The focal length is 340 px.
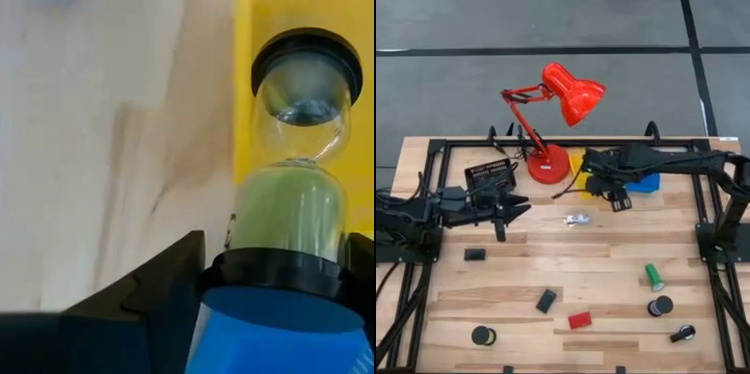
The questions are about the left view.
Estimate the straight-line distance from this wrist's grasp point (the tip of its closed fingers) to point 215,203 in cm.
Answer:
8.6

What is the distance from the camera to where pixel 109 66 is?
0.160m

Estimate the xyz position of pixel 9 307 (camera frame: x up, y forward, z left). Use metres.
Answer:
(-0.062, 0.192, 0.090)

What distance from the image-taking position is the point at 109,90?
164 mm

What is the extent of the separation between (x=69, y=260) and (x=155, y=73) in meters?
0.105

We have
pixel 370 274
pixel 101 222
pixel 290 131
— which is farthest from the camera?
pixel 101 222

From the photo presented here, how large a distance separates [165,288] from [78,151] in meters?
0.116

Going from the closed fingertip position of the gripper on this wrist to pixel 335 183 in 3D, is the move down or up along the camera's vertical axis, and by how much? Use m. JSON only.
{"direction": "up", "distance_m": 0.021}

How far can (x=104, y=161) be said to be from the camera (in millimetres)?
174

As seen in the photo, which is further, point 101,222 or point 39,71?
point 101,222

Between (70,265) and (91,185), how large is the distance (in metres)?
0.046

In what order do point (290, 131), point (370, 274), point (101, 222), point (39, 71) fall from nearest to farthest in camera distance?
point (370, 274) → point (290, 131) → point (39, 71) → point (101, 222)

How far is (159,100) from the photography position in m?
0.168

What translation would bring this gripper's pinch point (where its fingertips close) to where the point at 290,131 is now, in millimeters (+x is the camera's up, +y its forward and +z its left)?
(39, 6, -6)

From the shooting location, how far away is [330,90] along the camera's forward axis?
112 mm

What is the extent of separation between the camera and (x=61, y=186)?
0.574 feet

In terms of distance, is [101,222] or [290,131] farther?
[101,222]

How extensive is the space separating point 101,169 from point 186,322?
0.107m

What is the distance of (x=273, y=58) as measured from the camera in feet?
0.408

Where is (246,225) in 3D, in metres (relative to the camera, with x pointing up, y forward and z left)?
(-0.010, 0.092, -0.017)

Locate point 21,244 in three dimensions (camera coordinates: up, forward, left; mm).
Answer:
(-29, 182, 80)

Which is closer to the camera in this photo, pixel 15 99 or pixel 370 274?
pixel 370 274

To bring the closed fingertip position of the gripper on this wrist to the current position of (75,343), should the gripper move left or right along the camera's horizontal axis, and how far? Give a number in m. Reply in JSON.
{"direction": "left", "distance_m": 0.042}

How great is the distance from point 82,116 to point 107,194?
0.040 metres

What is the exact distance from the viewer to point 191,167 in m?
0.181

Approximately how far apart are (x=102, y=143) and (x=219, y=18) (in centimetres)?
8.1

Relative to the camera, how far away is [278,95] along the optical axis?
0.117 metres
